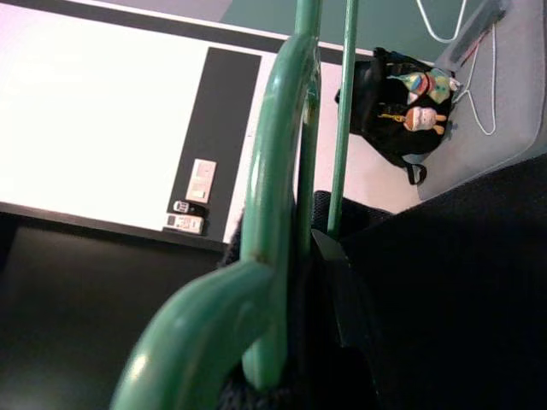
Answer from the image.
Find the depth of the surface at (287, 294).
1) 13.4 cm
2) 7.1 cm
2) 7.1 cm
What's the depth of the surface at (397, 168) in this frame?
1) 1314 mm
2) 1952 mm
1) 1314 mm
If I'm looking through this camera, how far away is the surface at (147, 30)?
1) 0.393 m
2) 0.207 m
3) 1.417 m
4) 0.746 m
3) 1.417 m
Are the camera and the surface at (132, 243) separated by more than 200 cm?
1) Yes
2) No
2) No
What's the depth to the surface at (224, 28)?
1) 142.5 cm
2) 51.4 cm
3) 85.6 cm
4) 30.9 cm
1) 142.5 cm
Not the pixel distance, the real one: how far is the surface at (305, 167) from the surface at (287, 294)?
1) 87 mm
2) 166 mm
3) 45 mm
3) 45 mm
